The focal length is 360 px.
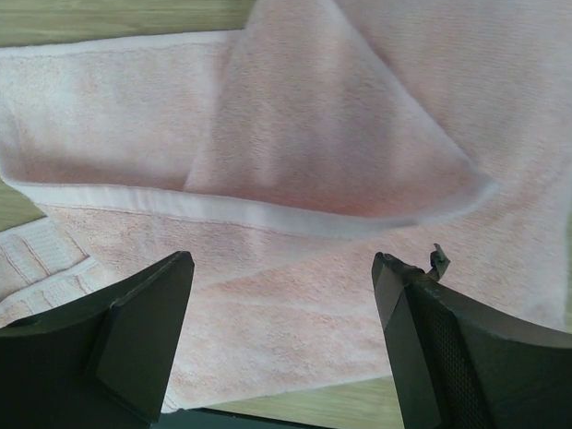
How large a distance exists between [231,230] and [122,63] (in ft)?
0.35

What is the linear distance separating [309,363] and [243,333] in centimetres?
5.6

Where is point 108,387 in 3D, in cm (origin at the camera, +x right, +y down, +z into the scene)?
(-4.0, 3.9, 8.1)

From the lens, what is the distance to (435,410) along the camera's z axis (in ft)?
0.29

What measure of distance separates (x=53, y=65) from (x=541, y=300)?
0.32 meters

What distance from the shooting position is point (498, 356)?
6.2 centimetres

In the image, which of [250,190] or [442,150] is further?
[250,190]

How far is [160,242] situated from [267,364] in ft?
0.44

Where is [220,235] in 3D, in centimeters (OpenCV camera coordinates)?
(-3.9, 1.3, 21.4)

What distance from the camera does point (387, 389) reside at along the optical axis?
275mm

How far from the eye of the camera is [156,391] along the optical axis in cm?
11.1

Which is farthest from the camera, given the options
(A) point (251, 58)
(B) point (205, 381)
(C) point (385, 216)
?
(B) point (205, 381)

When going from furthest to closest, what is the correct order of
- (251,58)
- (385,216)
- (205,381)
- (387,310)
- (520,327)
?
1. (205,381)
2. (385,216)
3. (251,58)
4. (387,310)
5. (520,327)

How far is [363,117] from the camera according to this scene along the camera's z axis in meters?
0.18

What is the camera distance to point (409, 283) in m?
0.11

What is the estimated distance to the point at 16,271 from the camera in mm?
280

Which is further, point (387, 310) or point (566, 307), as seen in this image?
point (566, 307)

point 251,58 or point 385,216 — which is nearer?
point 251,58

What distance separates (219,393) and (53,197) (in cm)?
19.9

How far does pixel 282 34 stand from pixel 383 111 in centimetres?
6.2

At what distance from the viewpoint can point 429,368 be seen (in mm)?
92

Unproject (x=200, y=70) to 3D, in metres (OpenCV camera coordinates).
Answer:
(-0.044, -0.075, 0.187)

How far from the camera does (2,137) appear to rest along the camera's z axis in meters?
0.23
